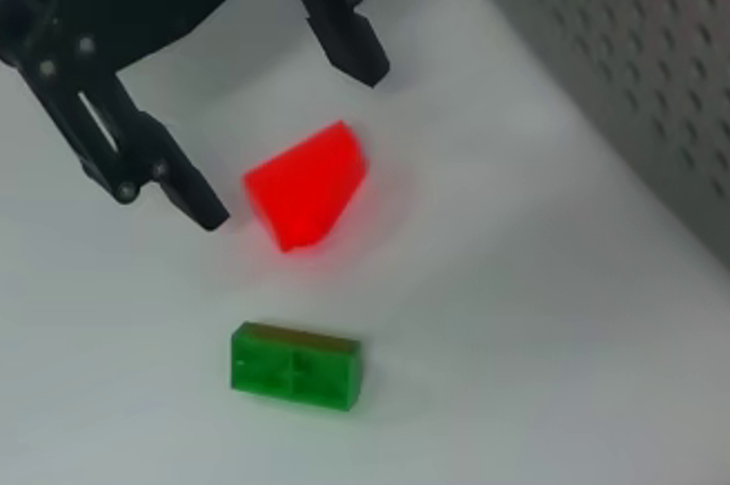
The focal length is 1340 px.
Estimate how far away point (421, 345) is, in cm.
34.0
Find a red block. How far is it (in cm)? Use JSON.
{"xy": [301, 192], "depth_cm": 35.5}
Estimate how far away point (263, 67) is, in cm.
40.0
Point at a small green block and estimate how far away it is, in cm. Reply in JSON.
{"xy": [281, 363], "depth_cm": 33.6}
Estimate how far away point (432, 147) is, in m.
0.370
